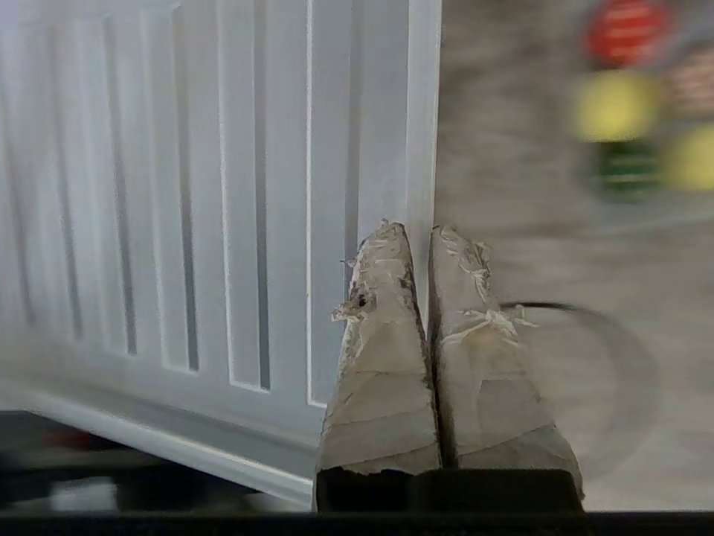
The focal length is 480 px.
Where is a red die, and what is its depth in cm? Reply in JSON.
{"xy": [628, 31], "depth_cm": 44.4}
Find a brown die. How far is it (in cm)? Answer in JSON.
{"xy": [710, 78], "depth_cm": 45.1}
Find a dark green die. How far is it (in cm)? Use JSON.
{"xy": [625, 168], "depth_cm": 49.9}
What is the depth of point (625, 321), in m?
0.57
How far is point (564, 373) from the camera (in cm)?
61.3
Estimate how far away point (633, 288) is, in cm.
55.6
